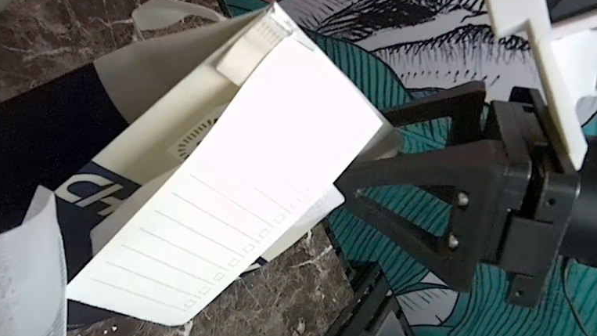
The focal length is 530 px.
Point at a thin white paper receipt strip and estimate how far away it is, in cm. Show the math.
Position in the image: (298, 124)
Edges: (141, 317), (331, 63)
Apparent size = sqrt((331 - 141)^2 + (317 - 63)^2) = 317 px
Physical size: about 12.9 cm
Distance from the camera = focal length * physical size / apparent size = 530 * 12.9 / 317 = 21.6 cm
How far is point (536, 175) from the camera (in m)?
0.224
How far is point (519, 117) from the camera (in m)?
0.252
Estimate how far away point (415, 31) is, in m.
0.608
